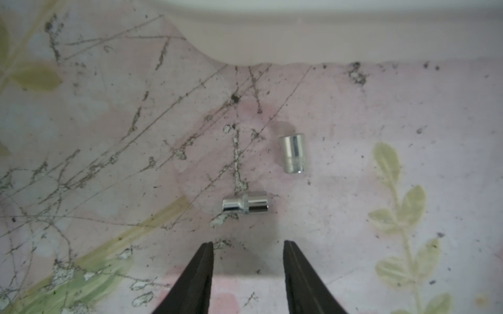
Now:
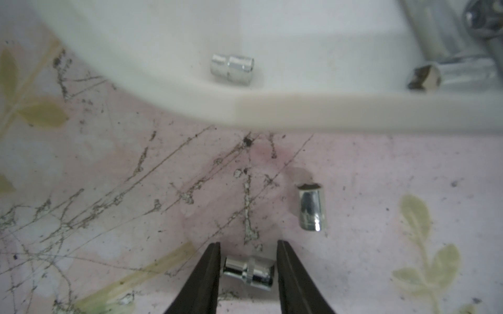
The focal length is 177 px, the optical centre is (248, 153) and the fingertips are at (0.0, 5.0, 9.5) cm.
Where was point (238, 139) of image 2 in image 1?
[226, 96]
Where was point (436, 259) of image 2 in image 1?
[405, 199]
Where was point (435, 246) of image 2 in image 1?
[404, 188]
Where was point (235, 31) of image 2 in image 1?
out of view
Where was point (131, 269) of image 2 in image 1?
[128, 225]
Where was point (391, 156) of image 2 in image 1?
[364, 108]
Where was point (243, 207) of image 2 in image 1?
[233, 160]
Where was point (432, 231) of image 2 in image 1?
[401, 175]
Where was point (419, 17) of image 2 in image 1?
out of view
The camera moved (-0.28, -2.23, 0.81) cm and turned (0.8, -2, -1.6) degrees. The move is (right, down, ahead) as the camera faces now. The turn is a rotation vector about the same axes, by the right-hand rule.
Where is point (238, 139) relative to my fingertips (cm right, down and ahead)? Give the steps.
Same point in image 1: (226, 96)
Lens distortion: small, but non-square pixels can throw off triangulation
Depth ~ 9.4 cm
Right of the camera = (x - centre x) * depth / focal length = (238 - 248) * 9.4 / 177 = -0.5 cm
Down from the camera = (y - centre y) * depth / focal length = (139 - 153) * 9.4 / 177 = -0.7 cm
Offset = (right, down, depth) - fingertips = (-0.5, -0.7, 9.4) - (0.0, 5.0, 9.5) = (-0.5, -5.7, -0.1) cm
Is that point where the fingertips would close? no
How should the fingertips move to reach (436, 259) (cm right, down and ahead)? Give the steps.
Same point in image 1: (405, 199)
Lens distortion: small
With the camera's turn undone = (405, 199) rotated by (-0.8, 2, 1.6) degrees = (416, 208)
Parallax in y = 208 - 259 = -51 px
Pixels from centre = 208 - 153 = 55 px
Depth = (focal length * move down - pixels from centre * move ahead) / parallax = (177 * (-2.23) - 55 * 0.81) / (-51) = (-394.71 - 44.55) / (-51) = -439.26 / (-51) = 8.6 cm
Right of the camera ~ 9.2 cm
Down from the camera ~ 4.9 cm
Offset = (right, down, depth) - fingertips = (9.2, 4.9, 8.6) - (0.0, 5.0, 9.5) = (9.2, -0.1, -0.9) cm
Is that point where the fingertips would close? no
